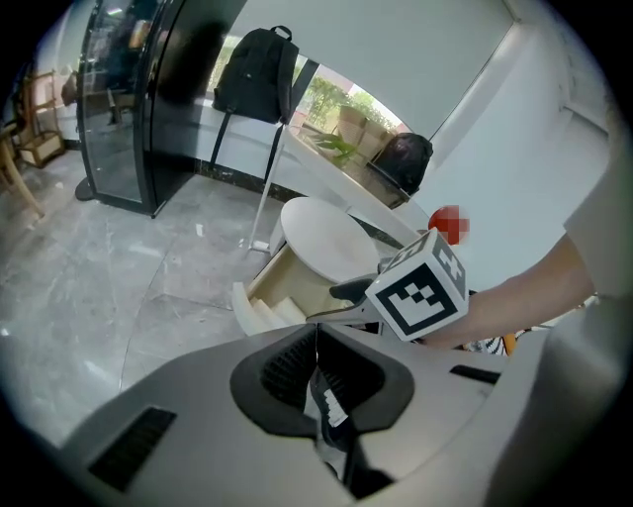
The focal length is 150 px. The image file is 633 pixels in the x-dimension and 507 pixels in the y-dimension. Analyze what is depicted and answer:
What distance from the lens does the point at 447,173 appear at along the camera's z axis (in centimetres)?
82.4

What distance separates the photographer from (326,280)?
0.56 meters

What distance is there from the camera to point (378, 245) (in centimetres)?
127.0

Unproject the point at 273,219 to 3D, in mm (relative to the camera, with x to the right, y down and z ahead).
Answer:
(-247, -175, 803)

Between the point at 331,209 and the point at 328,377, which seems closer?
the point at 328,377

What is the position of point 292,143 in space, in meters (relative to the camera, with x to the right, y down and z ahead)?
(-0.048, -0.201, 0.243)

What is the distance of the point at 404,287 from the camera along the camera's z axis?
0.12 m

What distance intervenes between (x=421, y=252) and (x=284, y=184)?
2.960ft

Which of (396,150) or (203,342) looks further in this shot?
(396,150)

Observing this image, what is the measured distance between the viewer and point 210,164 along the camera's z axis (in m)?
0.60

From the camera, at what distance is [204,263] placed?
0.47 metres

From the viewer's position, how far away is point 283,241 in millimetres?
498

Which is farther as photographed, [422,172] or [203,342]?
[422,172]

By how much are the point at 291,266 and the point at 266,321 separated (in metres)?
0.23

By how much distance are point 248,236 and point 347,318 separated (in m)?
0.61

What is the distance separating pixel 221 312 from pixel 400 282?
498mm

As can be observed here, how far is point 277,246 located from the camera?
0.53m

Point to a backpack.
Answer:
(252, 75)
